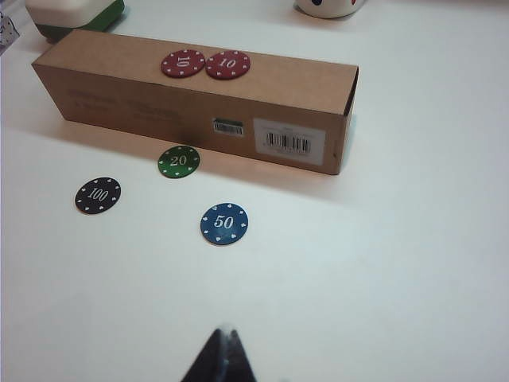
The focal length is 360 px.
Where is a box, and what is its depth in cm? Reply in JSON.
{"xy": [283, 113], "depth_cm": 28.0}
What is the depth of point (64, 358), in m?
0.237
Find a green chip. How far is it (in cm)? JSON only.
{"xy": [179, 161], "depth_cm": 33.6}
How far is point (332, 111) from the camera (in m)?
0.266
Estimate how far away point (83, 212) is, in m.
0.309
